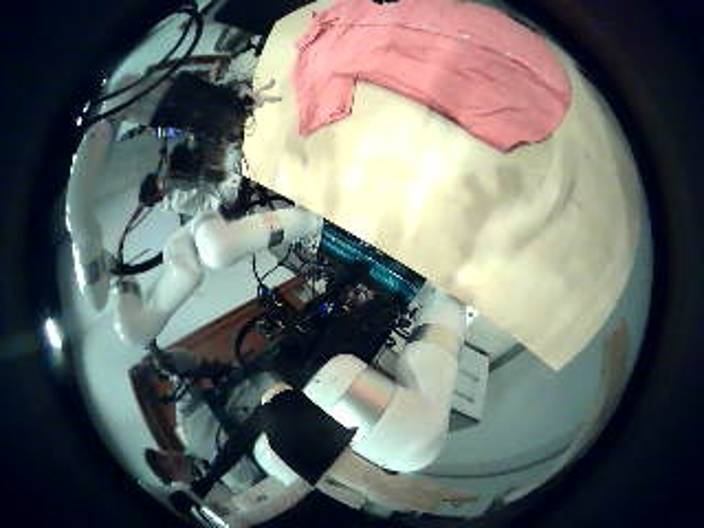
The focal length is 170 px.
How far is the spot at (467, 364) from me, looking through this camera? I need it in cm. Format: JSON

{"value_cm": 81}

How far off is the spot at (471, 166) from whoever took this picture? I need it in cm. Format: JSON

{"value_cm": 19}

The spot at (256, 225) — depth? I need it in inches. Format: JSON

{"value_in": 14}

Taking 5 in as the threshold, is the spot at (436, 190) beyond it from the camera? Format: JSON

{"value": true}

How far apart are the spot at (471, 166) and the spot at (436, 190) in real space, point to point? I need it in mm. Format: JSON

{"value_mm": 69}

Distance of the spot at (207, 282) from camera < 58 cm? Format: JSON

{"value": false}

